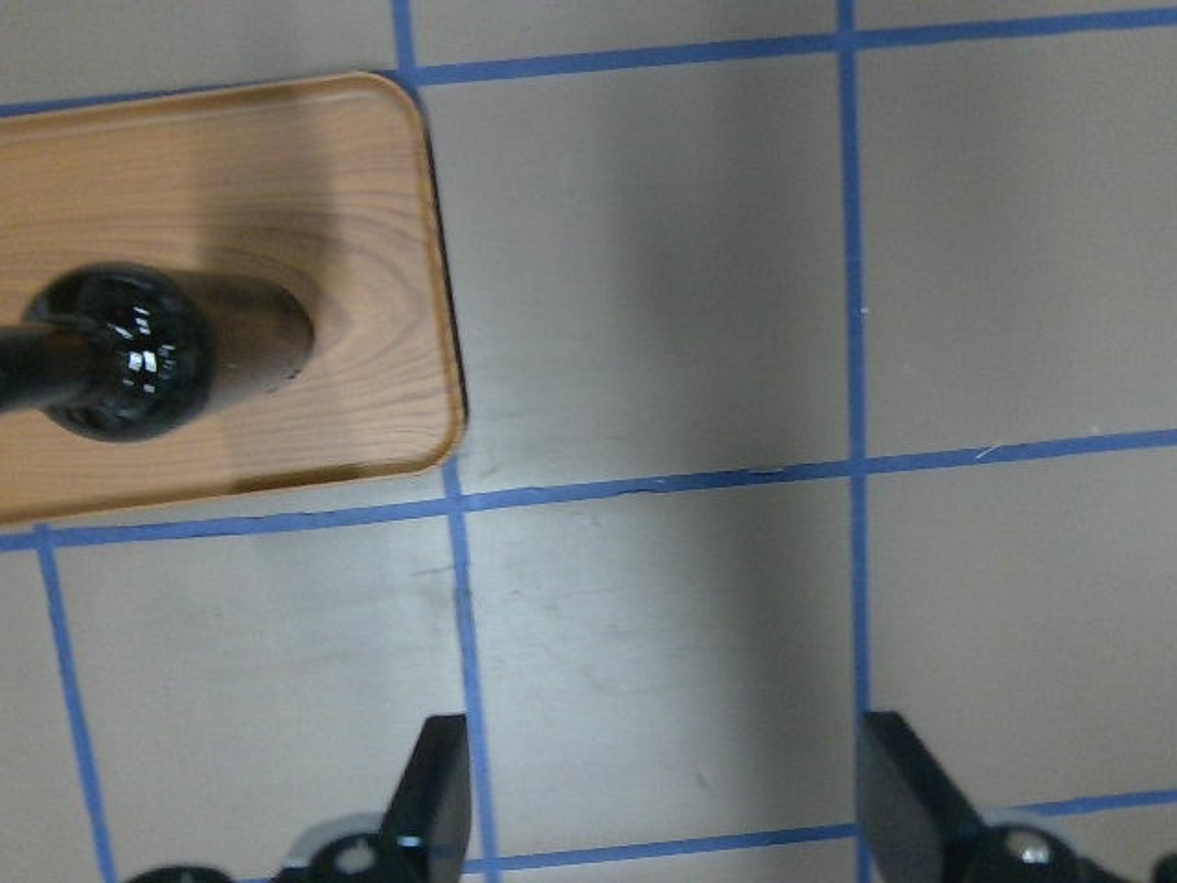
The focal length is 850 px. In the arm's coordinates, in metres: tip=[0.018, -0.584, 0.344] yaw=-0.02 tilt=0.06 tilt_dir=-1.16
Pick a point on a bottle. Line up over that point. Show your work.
Bottle: pixel (124, 350)
Going straight down, the gripper lands at: (601, 450)
Error right in the picture ≈ -0.179 m
Error up in the picture ≈ 0.069 m
Picture right, in the arm's axes = (cos(yaw), sin(yaw)) = (cos(-0.02), sin(-0.02)) = (1.000, -0.020)
Picture up, in the arm's axes = (-sin(yaw), cos(yaw)) = (0.020, 1.000)
Move = error right · picture right + error up · picture up = -0.179 · (1.000, -0.020) + 0.069 · (0.020, 1.000) = (-0.178, 0.073) m
Goal = tip + move = (0.018, -0.584) + (-0.178, 0.073) = (-0.160, -0.511) m
Distance to move = √((-0.178)² + 0.073²) = 0.192 m
Lined up before the move (within 0.02 m)? 0.192 ≥ 0.02, so no
